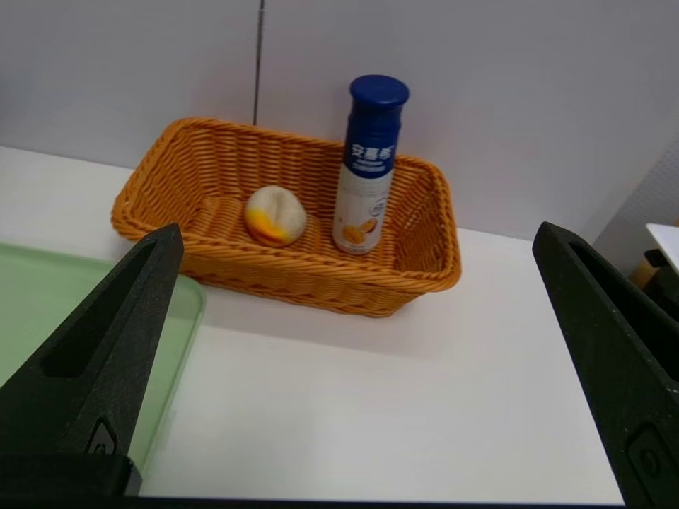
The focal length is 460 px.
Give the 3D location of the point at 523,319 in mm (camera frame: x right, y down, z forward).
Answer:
(190, 68, 484)

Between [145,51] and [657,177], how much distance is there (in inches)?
58.24

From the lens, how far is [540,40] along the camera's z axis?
1.379 feet

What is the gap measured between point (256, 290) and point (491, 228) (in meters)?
0.31

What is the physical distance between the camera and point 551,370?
1.455ft

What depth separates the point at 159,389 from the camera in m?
0.35

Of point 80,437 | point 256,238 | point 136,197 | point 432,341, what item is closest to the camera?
point 80,437

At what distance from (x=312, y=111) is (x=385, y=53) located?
9.4cm

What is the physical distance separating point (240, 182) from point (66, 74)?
21.0cm

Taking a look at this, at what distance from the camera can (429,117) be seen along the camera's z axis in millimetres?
479

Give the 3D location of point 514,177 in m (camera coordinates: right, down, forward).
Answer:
(0.195, -0.086, 0.526)

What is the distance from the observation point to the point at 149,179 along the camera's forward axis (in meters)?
0.41

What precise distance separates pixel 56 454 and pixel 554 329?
49.9 cm

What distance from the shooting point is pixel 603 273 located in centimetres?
10.7

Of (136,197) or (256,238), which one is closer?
(136,197)

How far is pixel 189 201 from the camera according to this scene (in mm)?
485

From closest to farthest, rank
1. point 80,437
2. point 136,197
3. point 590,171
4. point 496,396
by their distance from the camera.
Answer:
point 80,437 < point 136,197 < point 496,396 < point 590,171

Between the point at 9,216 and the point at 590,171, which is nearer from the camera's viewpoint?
the point at 9,216

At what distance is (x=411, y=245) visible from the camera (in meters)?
0.48

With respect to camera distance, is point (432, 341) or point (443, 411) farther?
point (432, 341)

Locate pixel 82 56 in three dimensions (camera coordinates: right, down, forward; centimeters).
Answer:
(-26.0, -20.0, 45.2)

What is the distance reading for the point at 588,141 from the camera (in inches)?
19.38

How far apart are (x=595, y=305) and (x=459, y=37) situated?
384 millimetres
